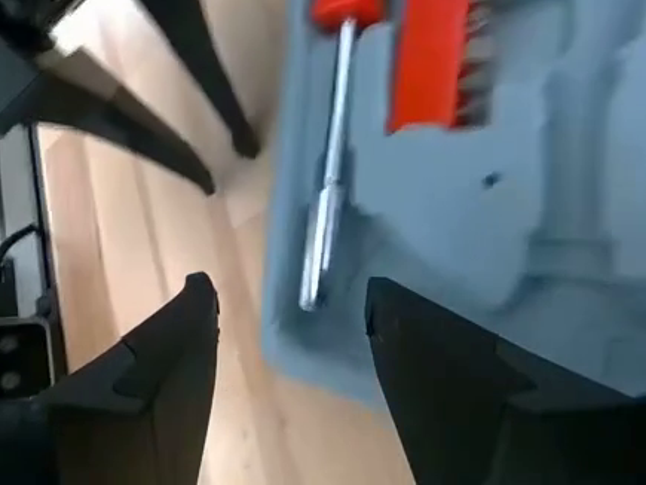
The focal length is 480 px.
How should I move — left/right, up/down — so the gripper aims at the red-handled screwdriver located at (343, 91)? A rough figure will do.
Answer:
right 1 cm, up 4 cm
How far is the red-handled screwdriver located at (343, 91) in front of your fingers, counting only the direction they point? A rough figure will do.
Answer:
4 cm
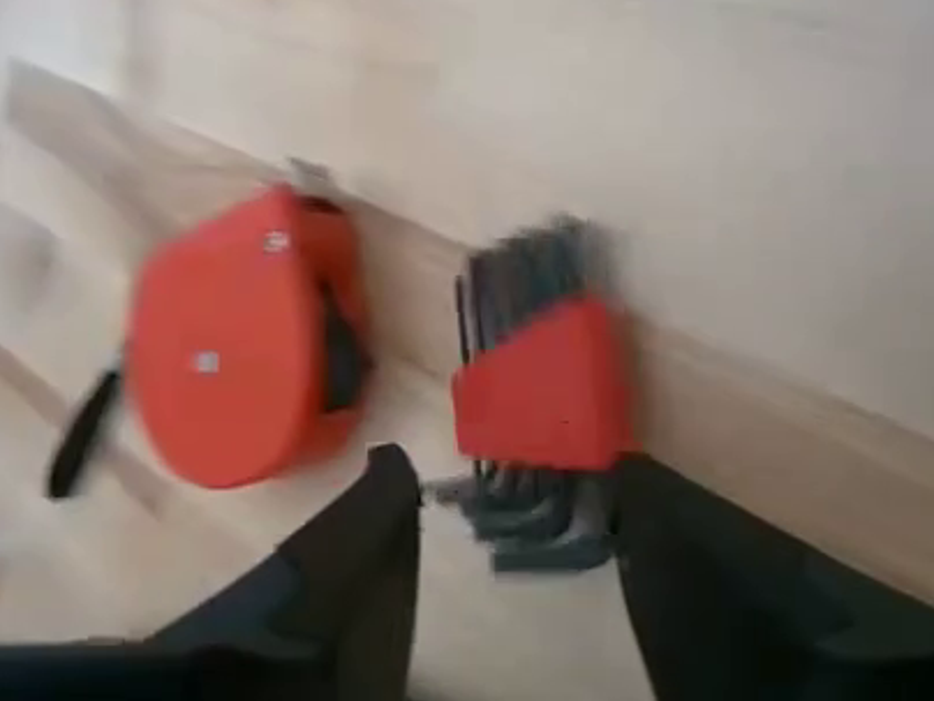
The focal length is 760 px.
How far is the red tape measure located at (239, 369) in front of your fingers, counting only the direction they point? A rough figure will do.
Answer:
5 cm
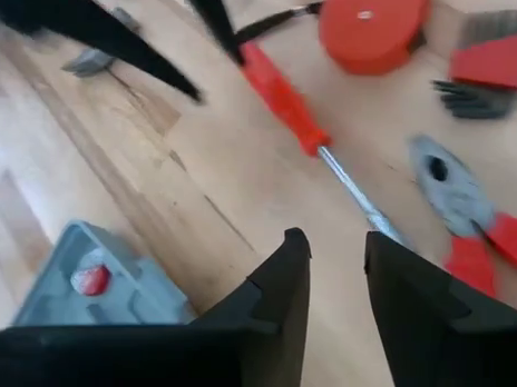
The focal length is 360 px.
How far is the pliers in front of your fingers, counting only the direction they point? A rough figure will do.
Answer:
5 cm
